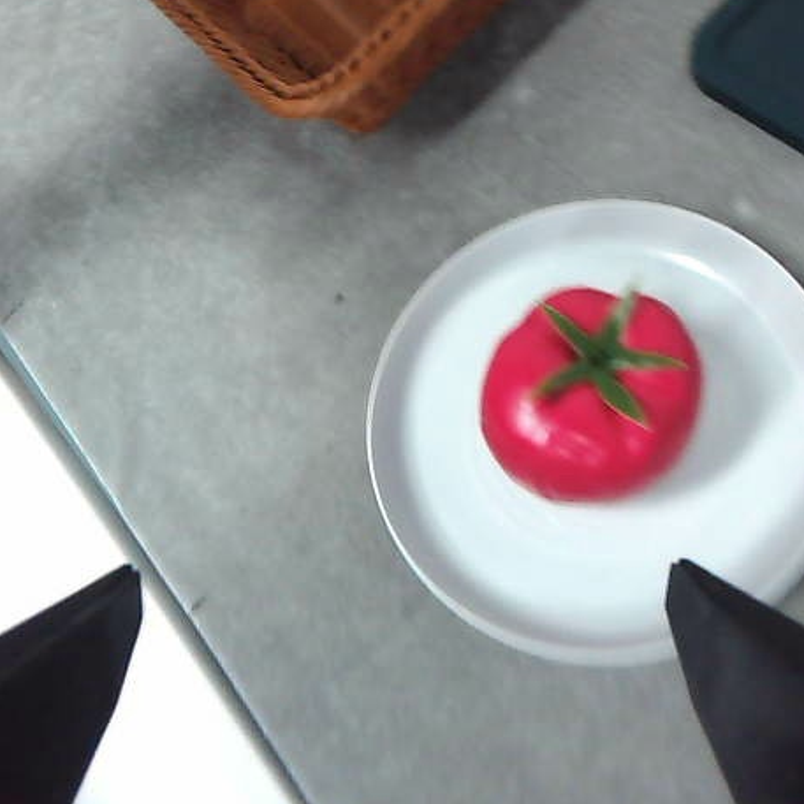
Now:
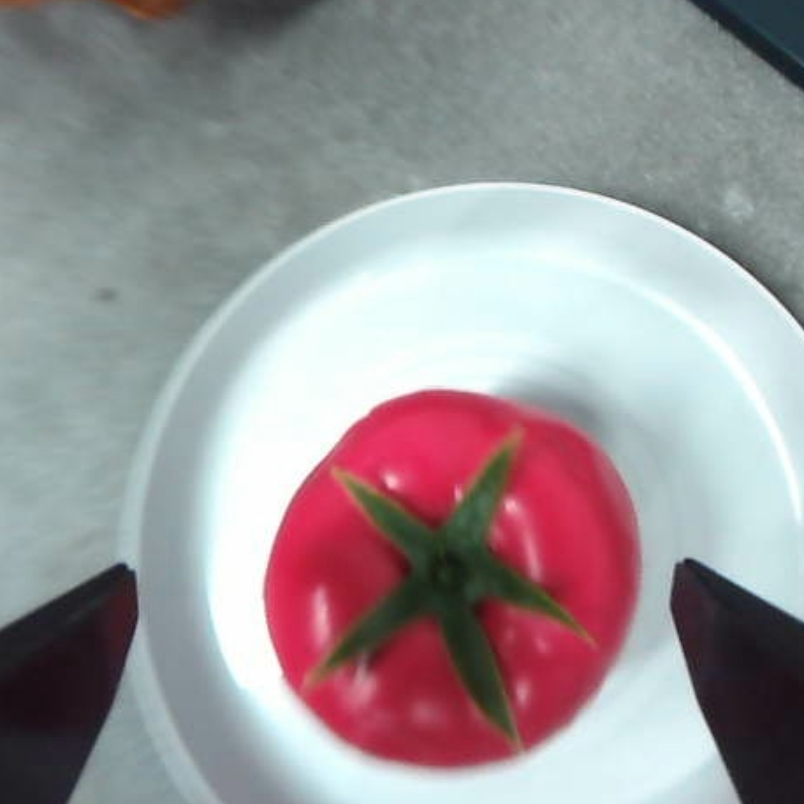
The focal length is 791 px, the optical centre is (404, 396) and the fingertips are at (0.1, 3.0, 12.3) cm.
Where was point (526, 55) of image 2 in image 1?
[604, 134]
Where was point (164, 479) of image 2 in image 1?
[386, 391]
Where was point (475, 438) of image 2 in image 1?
[610, 301]
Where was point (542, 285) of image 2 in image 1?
[622, 262]
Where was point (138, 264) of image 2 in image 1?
[358, 278]
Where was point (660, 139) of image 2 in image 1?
[694, 177]
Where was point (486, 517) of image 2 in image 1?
[621, 332]
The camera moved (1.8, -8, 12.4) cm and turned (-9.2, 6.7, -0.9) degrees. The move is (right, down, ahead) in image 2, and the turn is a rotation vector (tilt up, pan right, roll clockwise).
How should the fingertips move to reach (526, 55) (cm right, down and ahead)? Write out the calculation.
In image 1: (604, 134)
Lens distortion: small
With the camera's turn undone = (604, 134) rotated by (9.2, -6.7, 0.9) degrees = (523, -5)
Shift in y = -5 − 55 = -60 px
Pixels from centre = -5 − 396 = -401 px
Depth = (focal length × move down − pixels from centre × move ahead) / shift = (791 × (-8) − (-401) × 12.4) / (-60) = (-6328 − (-4972.4)) / (-60) = -1355.6 / (-60) = 22.6 cm
Right of the camera = (x − centre x) × depth / focal length = (526 − 404) × 22.6 / 791 = 3.5 cm
Down from the camera = (y − centre y) × depth / focal length = (55 − 396) × 22.6 / 791 = -9.7 cm
Offset = (right, down, depth) − fingertips = (3.5, -9.7, 22.6) − (0.1, 3.0, 12.3) = (3.4, -12.7, 10.3) cm
Between the fingers? no
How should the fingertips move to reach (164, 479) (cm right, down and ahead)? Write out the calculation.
In image 1: (386, 391)
Lens distortion: small
With the camera's turn undone = (386, 391) rotated by (9.2, -6.7, 0.9) degrees = (293, 261)
Shift in y = 261 − 479 = -218 px
Pixels from centre = 261 − 396 = -135 px
Depth = (focal length × move down − pixels from centre × move ahead) / shift = (791 × (-8) − (-135) × 12.4) / (-218) = (-6328 − (-1674)) / (-218) = -4654 / (-218) = 21.3 cm
Right of the camera = (x − centre x) × depth / focal length = (164 − 404) × 21.3 / 791 = -6.5 cm
Down from the camera = (y − centre y) × depth / focal length = (479 − 396) × 21.3 / 791 = 2.2 cm
Offset = (right, down, depth) − fingertips = (-6.5, 2.2, 21.3) − (0.1, 3.0, 12.3) = (-6.6, -0.8, 9.0) cm
Between the fingers? no
